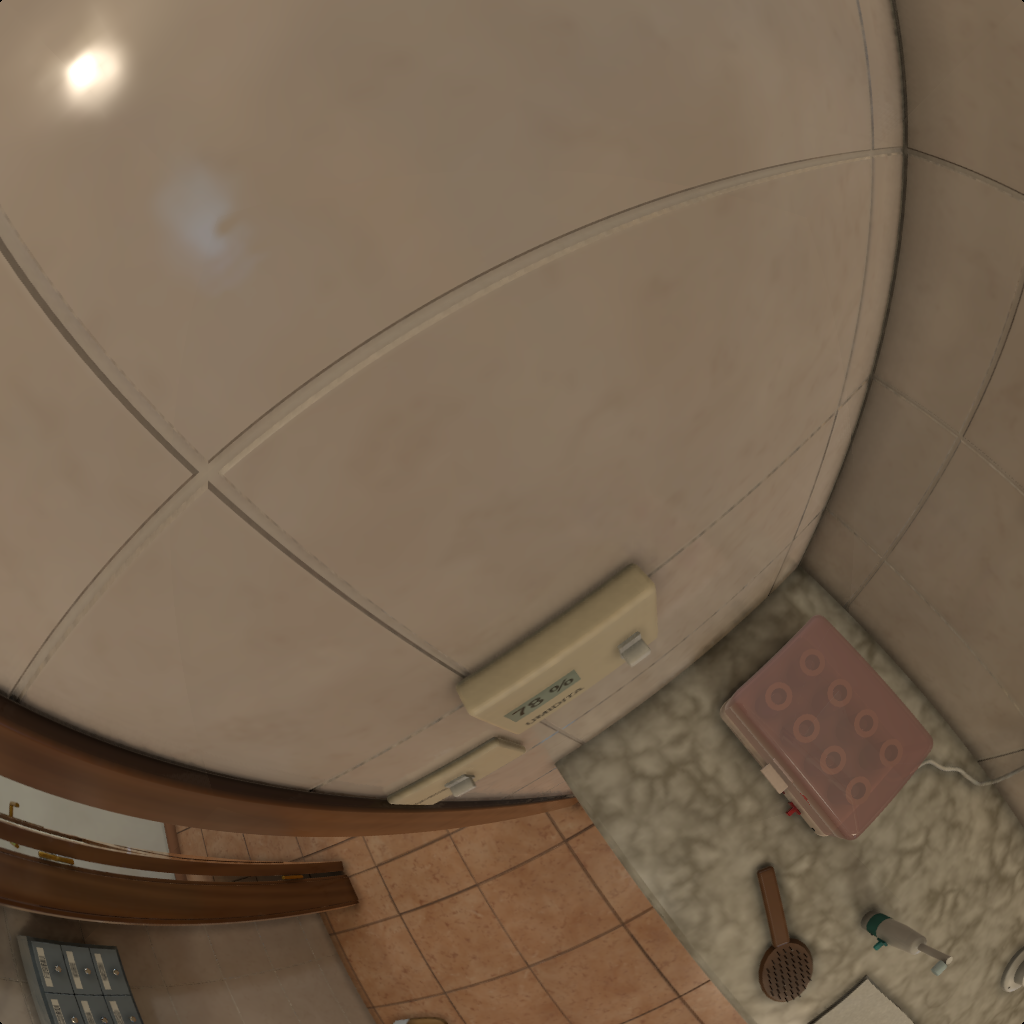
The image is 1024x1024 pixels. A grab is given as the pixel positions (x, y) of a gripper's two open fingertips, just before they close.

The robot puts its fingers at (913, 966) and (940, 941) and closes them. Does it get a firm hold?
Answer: Yes

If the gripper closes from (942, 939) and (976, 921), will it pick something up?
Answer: No

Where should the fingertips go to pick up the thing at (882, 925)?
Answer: [[910, 965], [947, 947]]

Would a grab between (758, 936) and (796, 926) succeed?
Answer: Yes

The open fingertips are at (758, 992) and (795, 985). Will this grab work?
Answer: No

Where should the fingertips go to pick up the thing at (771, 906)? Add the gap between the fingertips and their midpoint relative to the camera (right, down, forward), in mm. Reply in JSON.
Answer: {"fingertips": [[763, 937], [794, 925]], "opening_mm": 40, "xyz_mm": [318, 500, 272]}

